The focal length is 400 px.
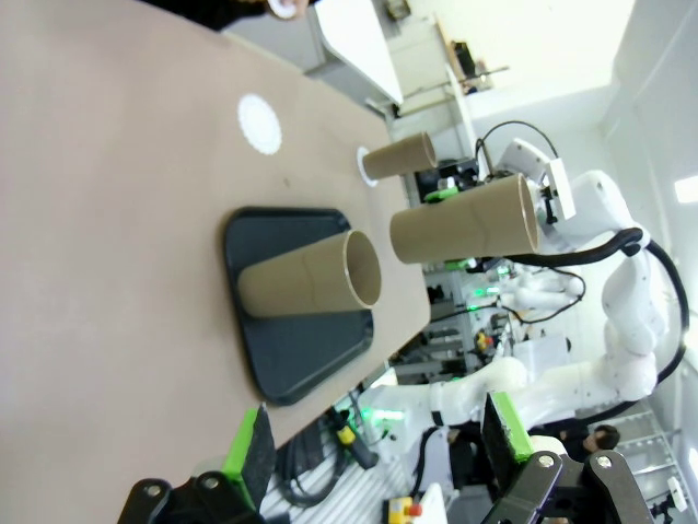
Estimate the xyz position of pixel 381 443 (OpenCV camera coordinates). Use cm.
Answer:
(8.1, 45.3, 92.3)

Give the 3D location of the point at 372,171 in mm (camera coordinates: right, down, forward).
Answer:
(54, -208, 894)

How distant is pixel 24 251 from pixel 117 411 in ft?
0.53

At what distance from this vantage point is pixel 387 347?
80.9 cm

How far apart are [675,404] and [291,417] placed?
13.849ft

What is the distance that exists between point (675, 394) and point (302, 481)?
159.55 inches

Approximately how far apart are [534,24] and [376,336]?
494.2cm

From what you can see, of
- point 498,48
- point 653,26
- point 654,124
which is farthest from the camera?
point 498,48

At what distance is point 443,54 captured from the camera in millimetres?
3952

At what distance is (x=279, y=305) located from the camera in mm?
440

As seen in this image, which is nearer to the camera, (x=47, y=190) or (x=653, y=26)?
(x=47, y=190)

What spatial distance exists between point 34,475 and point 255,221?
1.337ft

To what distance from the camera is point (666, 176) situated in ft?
9.01

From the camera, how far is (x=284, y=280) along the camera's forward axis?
424 millimetres

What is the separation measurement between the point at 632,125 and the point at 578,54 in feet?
3.26

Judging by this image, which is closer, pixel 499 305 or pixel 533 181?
pixel 533 181

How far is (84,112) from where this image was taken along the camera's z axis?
315mm

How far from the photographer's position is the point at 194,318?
403 millimetres

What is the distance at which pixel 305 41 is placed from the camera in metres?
2.72

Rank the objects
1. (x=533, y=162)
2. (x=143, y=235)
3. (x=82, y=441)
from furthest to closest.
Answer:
(x=533, y=162) → (x=143, y=235) → (x=82, y=441)

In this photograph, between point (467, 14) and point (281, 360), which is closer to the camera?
point (281, 360)

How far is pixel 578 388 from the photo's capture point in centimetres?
74.2

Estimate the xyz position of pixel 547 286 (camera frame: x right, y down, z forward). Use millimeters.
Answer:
(1191, 141, 2186)
